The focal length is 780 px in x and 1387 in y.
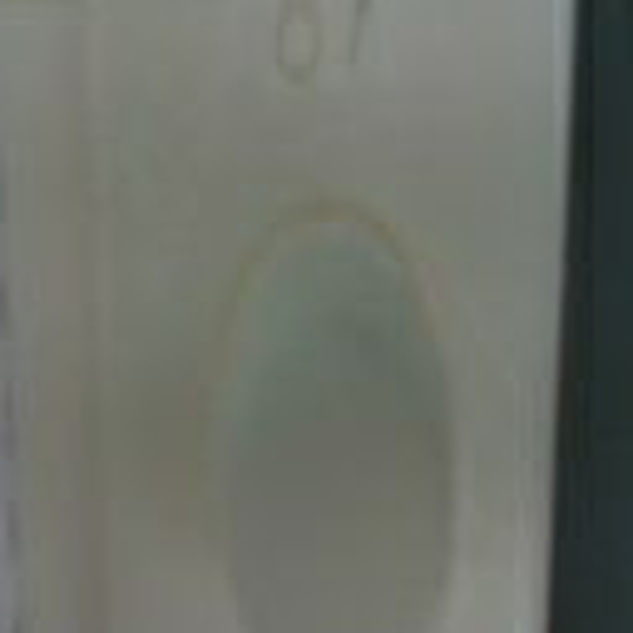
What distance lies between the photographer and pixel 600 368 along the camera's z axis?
0.540ft

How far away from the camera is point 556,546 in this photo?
6.64 inches

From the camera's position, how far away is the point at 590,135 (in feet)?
0.518

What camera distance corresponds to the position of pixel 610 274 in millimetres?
162

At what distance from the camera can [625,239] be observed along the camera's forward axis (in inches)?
6.35
